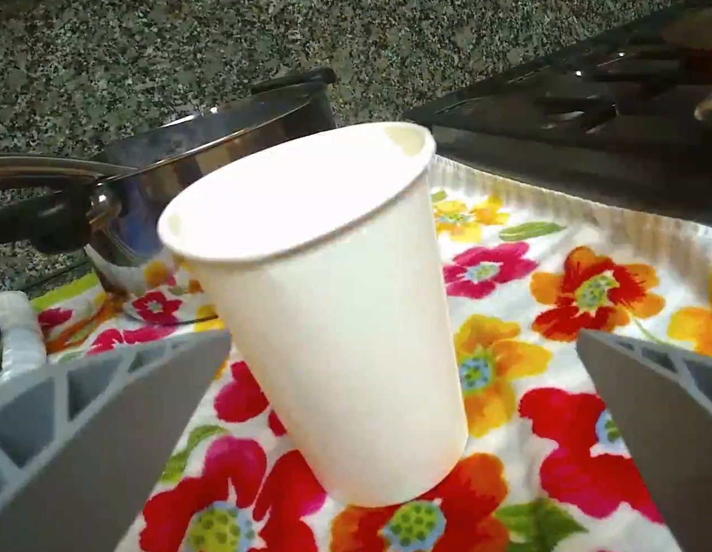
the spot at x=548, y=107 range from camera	437 mm.
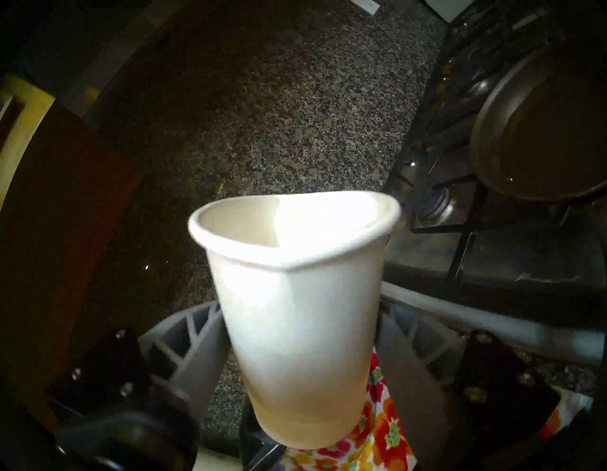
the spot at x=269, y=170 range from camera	480 mm.
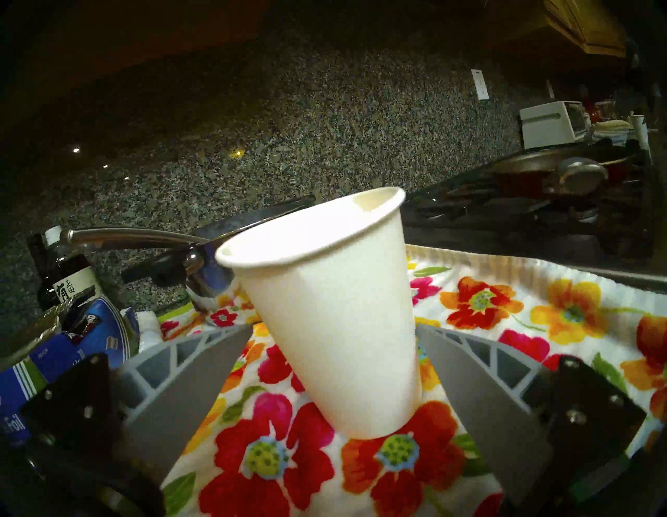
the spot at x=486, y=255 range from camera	221 mm.
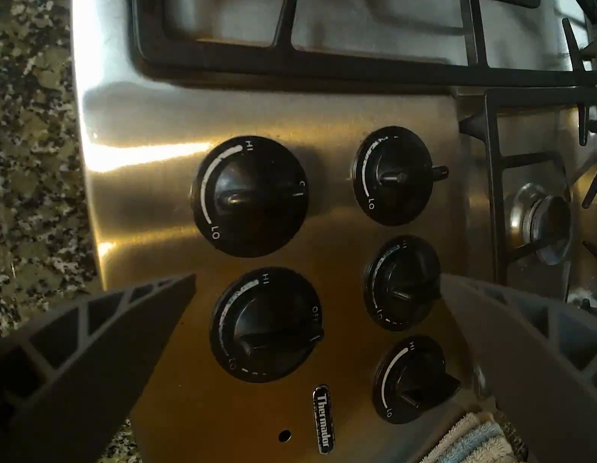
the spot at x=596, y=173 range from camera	361 mm.
